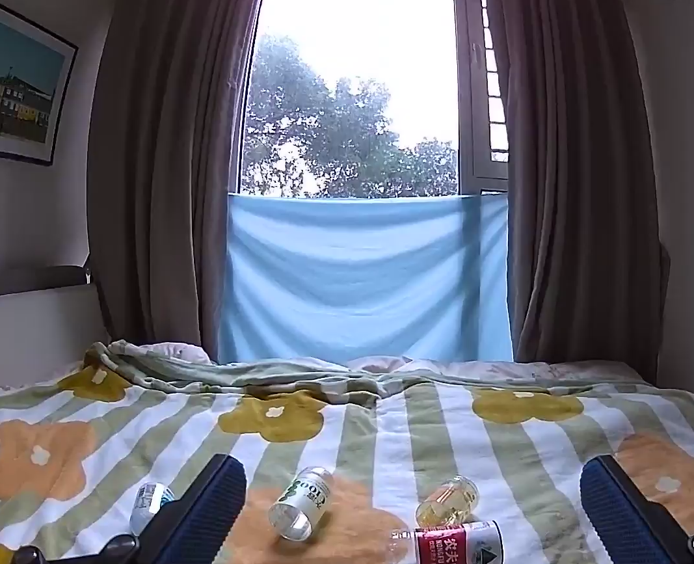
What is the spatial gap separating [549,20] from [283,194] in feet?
3.99

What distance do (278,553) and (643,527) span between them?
475 millimetres

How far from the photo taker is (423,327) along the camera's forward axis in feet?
4.67

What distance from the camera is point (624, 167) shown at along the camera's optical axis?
1.14 metres

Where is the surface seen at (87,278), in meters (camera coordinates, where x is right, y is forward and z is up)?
(-1.009, 1.313, 0.057)

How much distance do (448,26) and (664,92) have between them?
0.91m

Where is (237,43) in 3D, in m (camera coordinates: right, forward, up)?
(-0.440, 1.276, 0.904)

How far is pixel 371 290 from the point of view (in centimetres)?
142.8

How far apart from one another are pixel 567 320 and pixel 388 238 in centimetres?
68.9

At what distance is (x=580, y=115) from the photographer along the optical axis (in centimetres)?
114.9

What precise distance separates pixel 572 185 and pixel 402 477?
111.1cm

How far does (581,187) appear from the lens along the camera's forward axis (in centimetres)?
116.0

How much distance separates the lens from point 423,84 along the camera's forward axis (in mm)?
1453

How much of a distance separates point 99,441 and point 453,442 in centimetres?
70.0

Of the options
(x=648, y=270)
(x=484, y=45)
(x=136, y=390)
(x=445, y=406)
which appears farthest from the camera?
(x=484, y=45)

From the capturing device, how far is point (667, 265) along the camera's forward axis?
1.05 m

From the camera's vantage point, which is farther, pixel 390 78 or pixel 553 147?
pixel 390 78

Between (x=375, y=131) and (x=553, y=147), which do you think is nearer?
(x=553, y=147)

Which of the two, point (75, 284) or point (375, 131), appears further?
point (375, 131)

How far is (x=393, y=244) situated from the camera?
1426mm

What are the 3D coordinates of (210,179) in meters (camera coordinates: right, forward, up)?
(-0.473, 1.293, 0.360)

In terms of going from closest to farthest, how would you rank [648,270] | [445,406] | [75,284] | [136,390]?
[445,406] → [136,390] → [648,270] → [75,284]

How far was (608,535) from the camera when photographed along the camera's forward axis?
0.234ft
